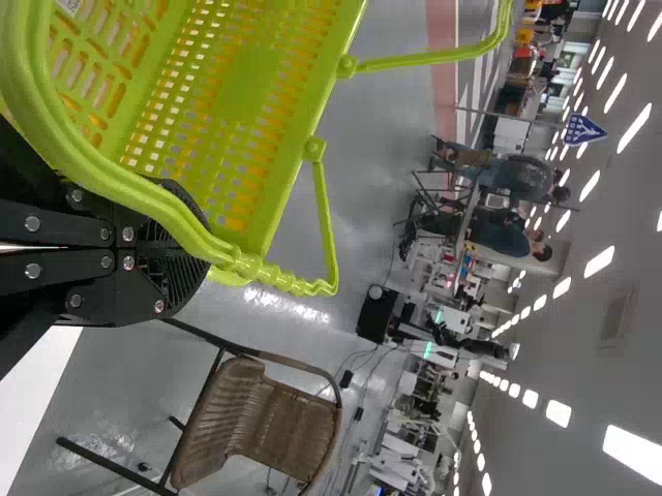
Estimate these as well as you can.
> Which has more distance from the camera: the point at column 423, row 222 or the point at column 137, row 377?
point at column 423, row 222
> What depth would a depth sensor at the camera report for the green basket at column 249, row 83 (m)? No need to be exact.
0.4
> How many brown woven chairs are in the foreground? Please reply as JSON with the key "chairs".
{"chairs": 1}
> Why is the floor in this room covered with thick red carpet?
It isn't carpeted in red; the floor is mostly smooth, shiny and grey.
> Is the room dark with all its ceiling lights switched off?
No, the lights are on.
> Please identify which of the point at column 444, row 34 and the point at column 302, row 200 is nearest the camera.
point at column 302, row 200
